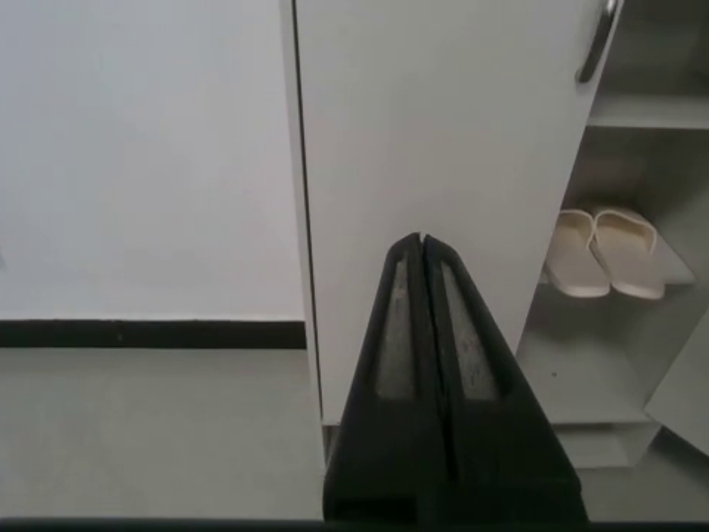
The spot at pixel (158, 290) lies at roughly 0.797 m from the camera.
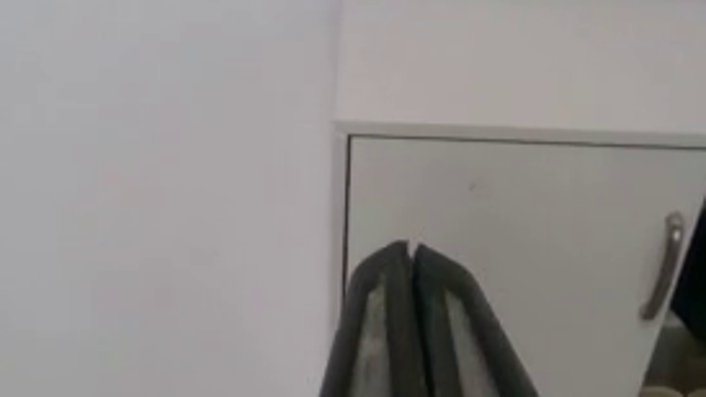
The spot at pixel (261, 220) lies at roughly 0.833 m from the camera.
